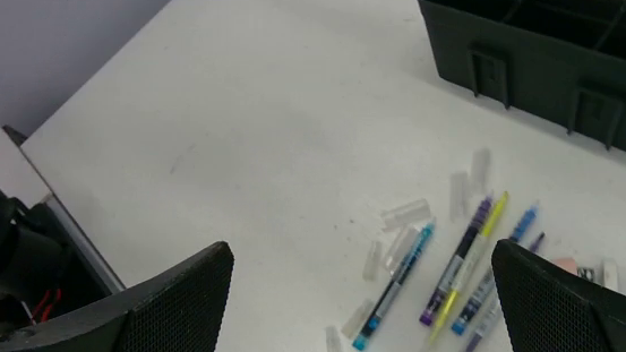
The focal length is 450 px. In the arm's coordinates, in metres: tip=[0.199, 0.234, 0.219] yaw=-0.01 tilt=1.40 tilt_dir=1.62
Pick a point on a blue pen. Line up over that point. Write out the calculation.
Blue pen: pixel (474, 303)
Spot straight below the gripper: (456, 349)
Gap right in the image ≈ 0.018 m
Gap up in the image ≈ 0.031 m
Image right, in the arm's axes = (cos(yaw), sin(yaw)) = (cos(-0.01), sin(-0.01)) = (1.000, -0.010)
Image up, in the arm's axes = (-sin(yaw), cos(yaw)) = (0.010, 1.000)
Move = gap right × image right + gap up × image up = 0.018 × (1.000, -0.010) + 0.031 × (0.010, 1.000) = (0.018, 0.031) m
Goal = tip + move = (0.199, 0.234) + (0.018, 0.031) = (0.217, 0.265) m
Length of the move = √(0.018² + 0.031²) = 0.036 m
Lined up before the move (within 0.02 m)? 0.036 ≥ 0.02, so no
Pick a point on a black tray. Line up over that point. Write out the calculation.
Black tray: pixel (623, 71)
Spot straight below the gripper: (456, 349)
Gap right in the image ≈ 0.136 m
Gap up in the image ≈ 0.151 m
Image right, in the arm's axes = (cos(yaw), sin(yaw)) = (cos(-0.01), sin(-0.01)) = (1.000, -0.010)
Image up, in the arm's axes = (-sin(yaw), cos(yaw)) = (0.010, 1.000)
Move = gap right × image right + gap up × image up = 0.136 × (1.000, -0.010) + 0.151 × (0.010, 1.000) = (0.138, 0.150) m
Goal = tip + move = (0.199, 0.234) + (0.138, 0.150) = (0.337, 0.384) m
Length of the move = √(0.138² + 0.150²) = 0.204 m
Lined up before the move (within 0.02 m)? 0.204 ≥ 0.02, so no
